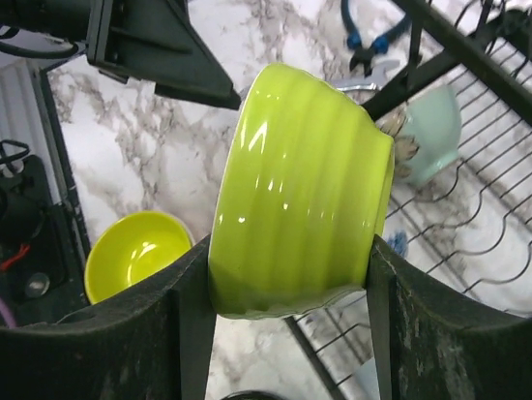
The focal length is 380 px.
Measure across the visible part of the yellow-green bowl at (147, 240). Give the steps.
Real size ≈ 10.9 cm
Opposite edges: (84, 275), (180, 222)
Size in pixels = sqrt((180 - 84)^2 + (275 - 222)^2) = 110 px
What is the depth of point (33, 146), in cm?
54.1
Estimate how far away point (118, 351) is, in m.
0.06
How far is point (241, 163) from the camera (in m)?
0.11
